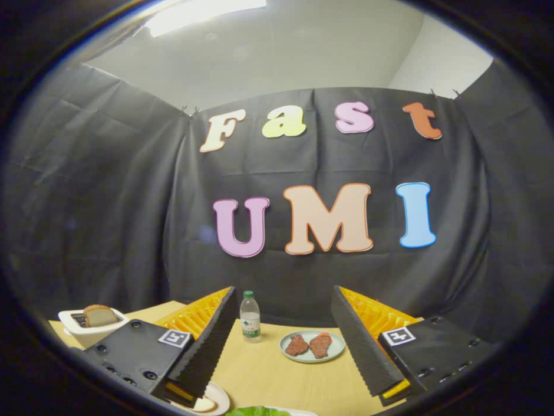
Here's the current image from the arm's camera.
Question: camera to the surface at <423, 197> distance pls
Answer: Maybe 651 mm.

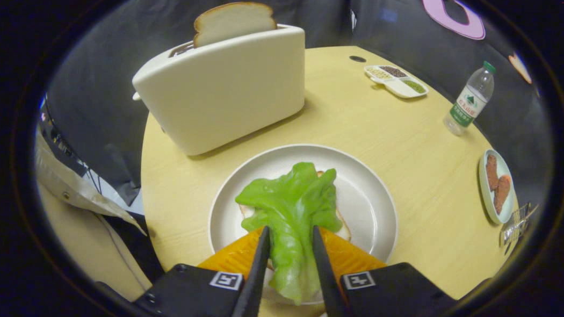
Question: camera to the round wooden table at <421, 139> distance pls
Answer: Maybe 246 mm.

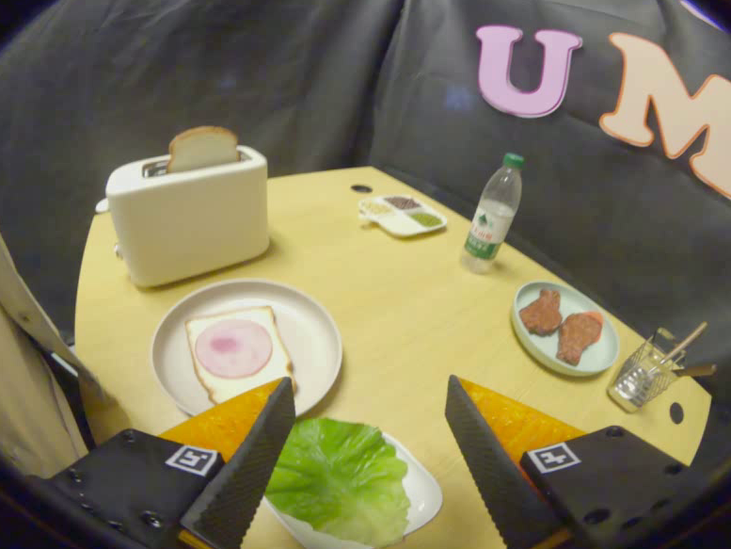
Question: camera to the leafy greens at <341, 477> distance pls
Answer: Maybe 206 mm.

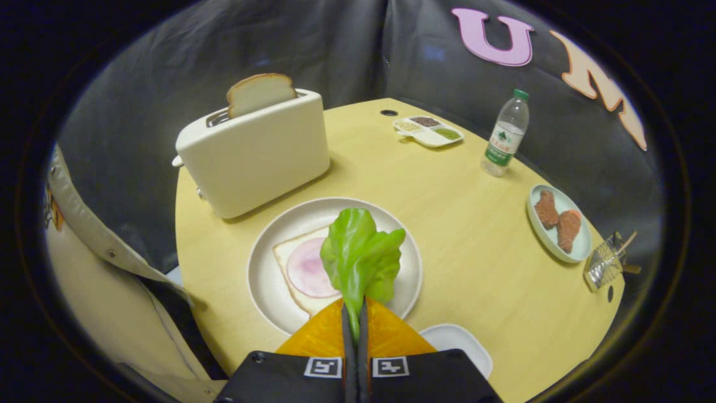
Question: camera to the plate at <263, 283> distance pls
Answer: Maybe 211 mm.

